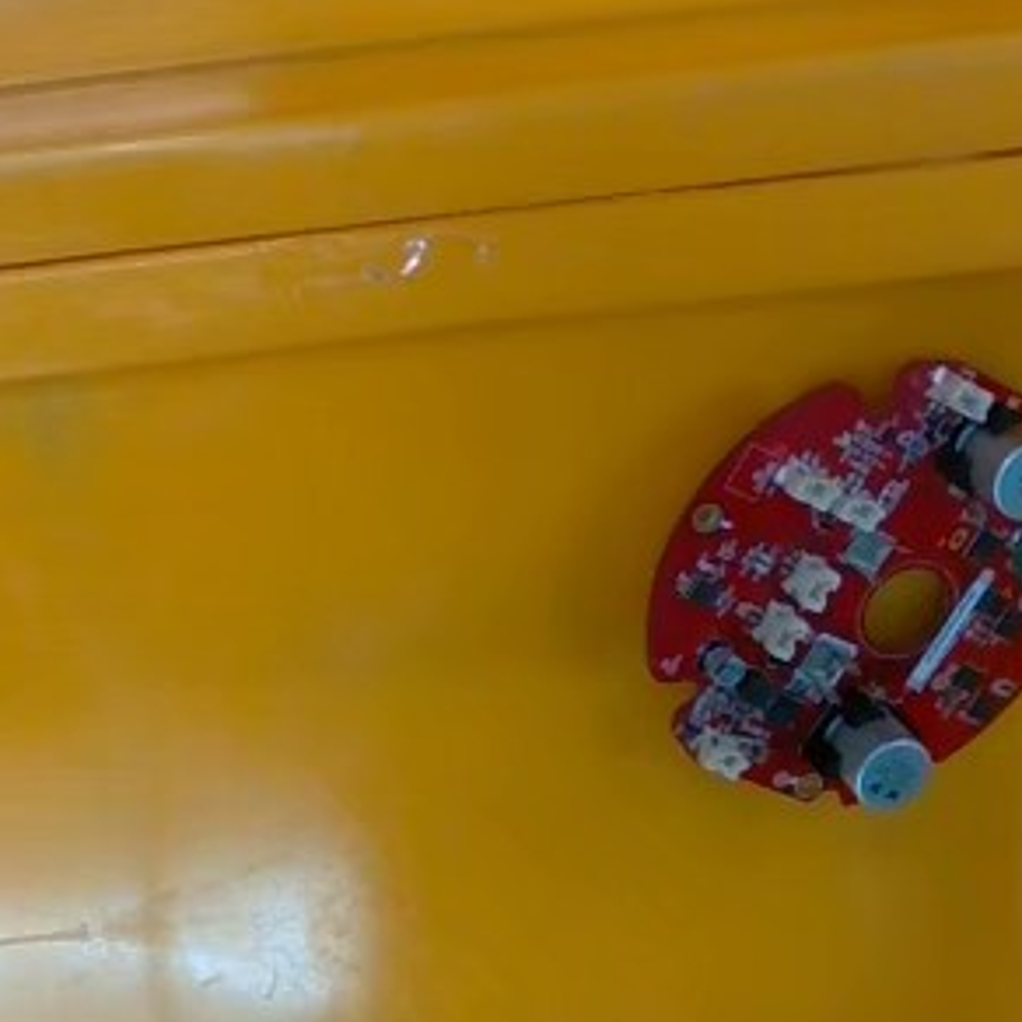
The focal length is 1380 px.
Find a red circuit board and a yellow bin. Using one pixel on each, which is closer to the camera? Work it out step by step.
Red circuit board: pixel (887, 491), depth: about 25.3 cm
Yellow bin: pixel (169, 211), depth: about 18.1 cm
Depths: 18.1 < 25.3
Answer: yellow bin
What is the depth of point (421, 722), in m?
0.280
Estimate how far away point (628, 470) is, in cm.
26.2
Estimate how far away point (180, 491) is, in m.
0.260
